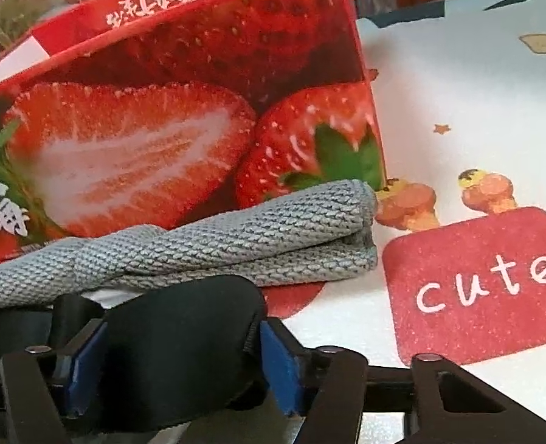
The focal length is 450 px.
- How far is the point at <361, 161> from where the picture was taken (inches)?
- About 9.4 in.
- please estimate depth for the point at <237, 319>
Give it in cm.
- It's roughly 14.1 cm from the lens.
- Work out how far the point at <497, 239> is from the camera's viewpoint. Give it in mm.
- 202 mm from the camera.
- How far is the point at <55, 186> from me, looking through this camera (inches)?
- Its depth is about 10.1 in.
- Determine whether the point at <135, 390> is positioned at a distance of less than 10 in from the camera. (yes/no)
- yes
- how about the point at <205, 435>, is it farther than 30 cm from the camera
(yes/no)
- no
